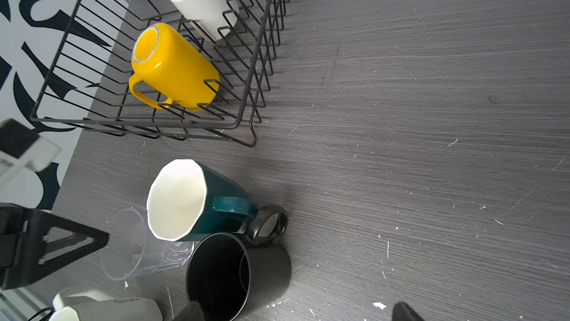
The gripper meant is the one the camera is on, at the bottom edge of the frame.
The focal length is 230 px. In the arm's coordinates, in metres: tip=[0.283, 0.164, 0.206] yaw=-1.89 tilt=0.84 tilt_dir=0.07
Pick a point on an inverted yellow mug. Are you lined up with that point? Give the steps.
Inverted yellow mug: pixel (175, 69)
Spot straight below the gripper: (367, 277)
Offset right in the picture ≈ -0.219 m
Offset up in the picture ≈ 0.245 m
Picture right, in the arm's axes = (cos(yaw), sin(yaw)) = (cos(-1.89), sin(-1.89)) = (-0.314, -0.949)
Picture up, in the arm's axes = (-sin(yaw), cos(yaw)) = (0.949, -0.314)
Move = offset right * picture right + offset up * picture up = -0.219 * (-0.314, -0.949) + 0.245 * (0.949, -0.314) = (0.301, 0.131) m
Goal = tip + move = (0.283, 0.164) + (0.301, 0.131) = (0.584, 0.295) m
Length of the move = sqrt(0.301^2 + 0.131^2) = 0.328 m
Lined up (within 0.02 m)? 0.328 >= 0.02, so no
